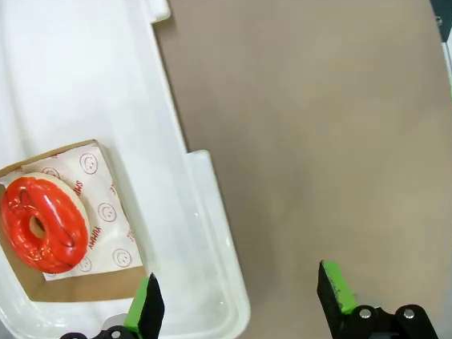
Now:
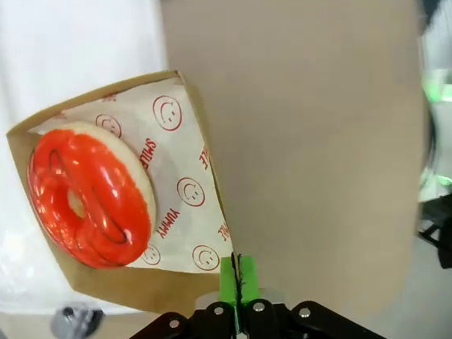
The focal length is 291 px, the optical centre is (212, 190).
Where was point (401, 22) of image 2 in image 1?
[423, 30]
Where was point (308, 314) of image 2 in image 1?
on the gripper
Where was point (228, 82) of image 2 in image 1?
[248, 113]
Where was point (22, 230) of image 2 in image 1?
hidden
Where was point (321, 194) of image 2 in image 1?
[354, 223]
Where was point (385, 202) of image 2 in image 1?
[421, 225]
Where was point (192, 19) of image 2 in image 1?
[204, 49]
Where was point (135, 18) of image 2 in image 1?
[144, 53]
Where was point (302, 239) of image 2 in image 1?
hidden
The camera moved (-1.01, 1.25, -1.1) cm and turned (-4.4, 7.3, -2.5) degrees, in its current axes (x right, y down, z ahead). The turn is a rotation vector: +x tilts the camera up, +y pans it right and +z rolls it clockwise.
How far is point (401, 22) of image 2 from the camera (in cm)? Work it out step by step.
In image 1: (423, 30)
Lens distortion: too large to triangulate
Depth ≈ 20.8 cm
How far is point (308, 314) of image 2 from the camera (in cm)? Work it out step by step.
In image 1: it moves with the camera, so can't triangulate
Depth ≈ 9.7 cm
